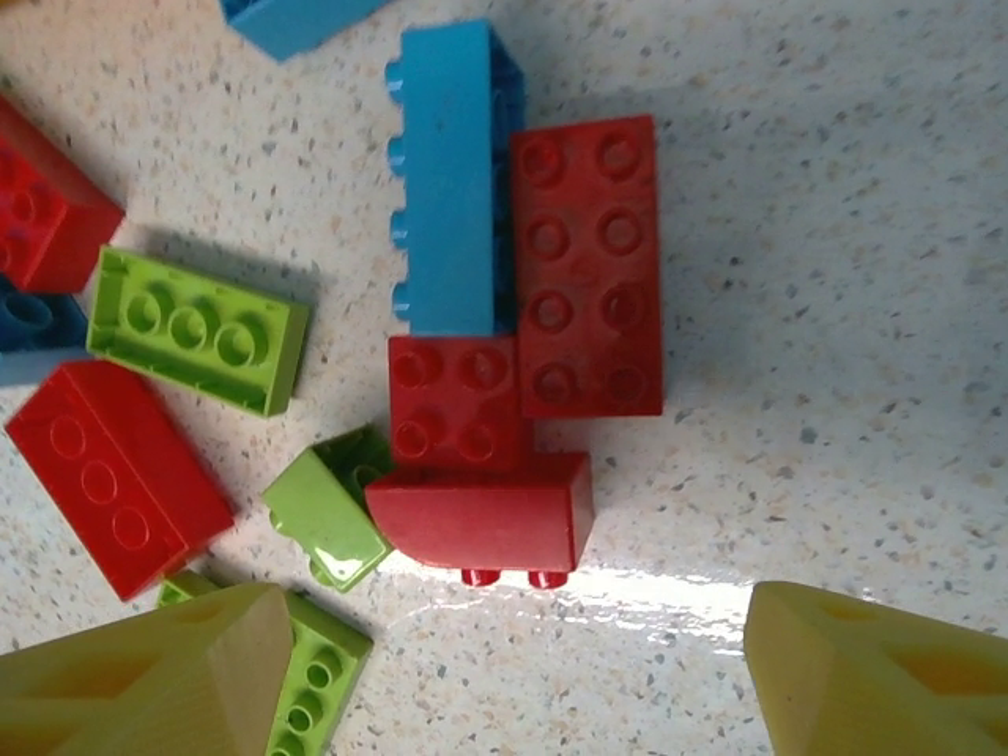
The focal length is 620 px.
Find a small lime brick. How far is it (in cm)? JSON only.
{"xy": [331, 512], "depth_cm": 14.4}
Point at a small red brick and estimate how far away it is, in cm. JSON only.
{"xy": [457, 402], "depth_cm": 14.4}
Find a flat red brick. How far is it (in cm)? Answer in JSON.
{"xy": [588, 268], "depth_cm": 13.3}
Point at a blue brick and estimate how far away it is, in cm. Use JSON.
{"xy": [452, 174], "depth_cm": 12.7}
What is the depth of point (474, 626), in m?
0.17
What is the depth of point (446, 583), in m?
0.17
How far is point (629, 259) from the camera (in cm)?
13.1
